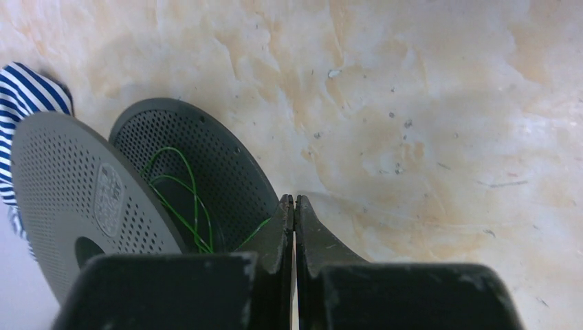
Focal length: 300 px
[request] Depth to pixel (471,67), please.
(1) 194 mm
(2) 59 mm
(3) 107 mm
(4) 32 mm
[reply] 3
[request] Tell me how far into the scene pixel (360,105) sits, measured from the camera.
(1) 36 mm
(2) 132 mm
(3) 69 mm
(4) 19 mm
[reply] 2
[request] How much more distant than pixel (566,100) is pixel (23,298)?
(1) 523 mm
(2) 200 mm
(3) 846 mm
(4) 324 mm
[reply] 4
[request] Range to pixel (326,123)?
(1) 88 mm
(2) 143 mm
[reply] 2
